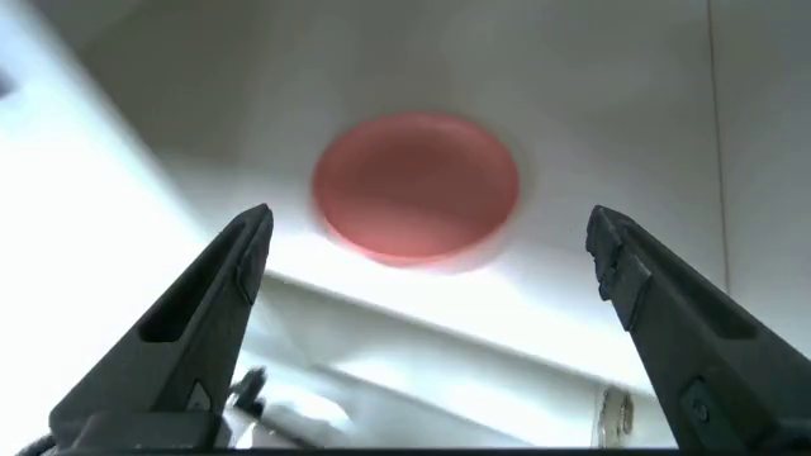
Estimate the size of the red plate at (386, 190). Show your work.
Physical size ≈ 16.1 cm
Edge pixels: (316, 198), (517, 176)
Apparent size = √((517 − 316)² + (198 − 176)²) = 202 px
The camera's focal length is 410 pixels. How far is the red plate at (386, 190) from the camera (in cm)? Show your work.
Depth = focal length × physical size ÷ apparent size = 410 × 16.1 ÷ 202 = 32.7 cm
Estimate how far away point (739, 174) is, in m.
0.31
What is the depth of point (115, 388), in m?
0.07
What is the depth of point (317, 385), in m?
0.66
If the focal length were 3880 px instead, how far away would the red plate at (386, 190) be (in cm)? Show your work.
Depth = focal length × physical size ÷ apparent size = 3880 × 16.1 ÷ 202 = 309.2 cm
